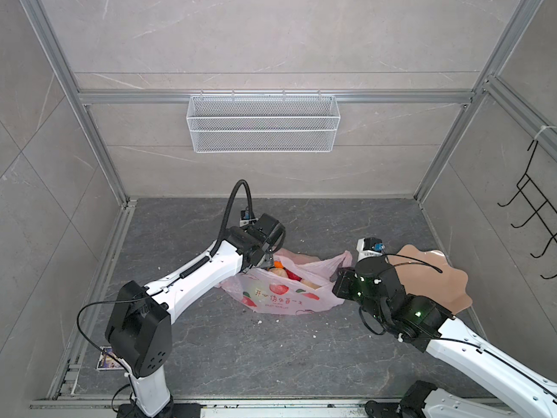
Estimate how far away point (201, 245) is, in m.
1.086
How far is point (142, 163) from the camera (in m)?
1.125
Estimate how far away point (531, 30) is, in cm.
78.1
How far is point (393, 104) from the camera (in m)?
0.972
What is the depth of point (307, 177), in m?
1.187
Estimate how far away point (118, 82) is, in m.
0.916
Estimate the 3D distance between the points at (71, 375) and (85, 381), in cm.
5.5
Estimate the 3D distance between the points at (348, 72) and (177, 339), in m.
0.904
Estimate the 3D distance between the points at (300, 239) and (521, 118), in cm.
67.6
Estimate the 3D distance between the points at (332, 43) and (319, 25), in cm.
6.8
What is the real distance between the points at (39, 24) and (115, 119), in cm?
29.2
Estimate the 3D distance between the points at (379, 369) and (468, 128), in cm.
80.3
